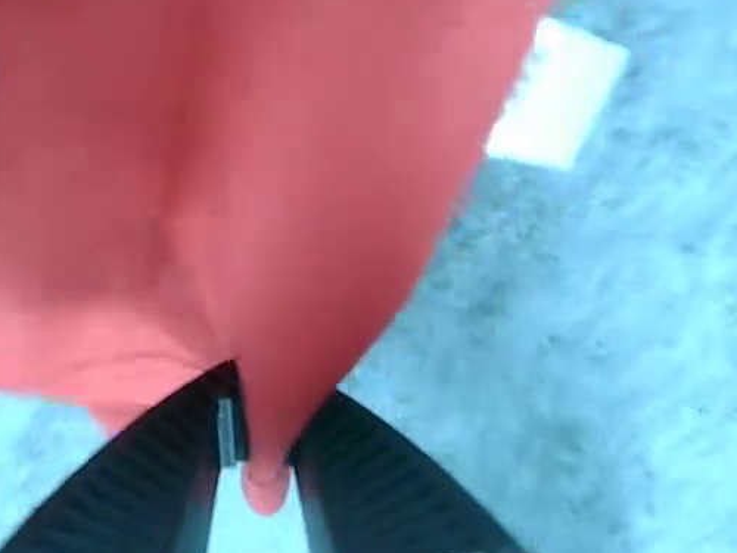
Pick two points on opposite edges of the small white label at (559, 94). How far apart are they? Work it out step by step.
Actual span ≈ 2.6 cm
Edge pixels: (530, 163), (586, 33)
Span in pixels = √((586 − 530)² + (163 − 33)²) = 142 px
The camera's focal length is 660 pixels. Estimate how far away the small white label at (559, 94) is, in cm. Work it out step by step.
Depth = focal length × actual span ÷ span in pixels = 660 × 2.6 ÷ 142 = 12.1 cm
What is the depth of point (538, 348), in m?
0.165
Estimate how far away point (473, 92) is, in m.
0.114
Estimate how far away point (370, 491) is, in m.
0.097
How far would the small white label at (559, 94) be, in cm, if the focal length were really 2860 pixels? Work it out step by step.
Depth = focal length × actual span ÷ span in pixels = 2860 × 2.6 ÷ 142 = 52.4 cm
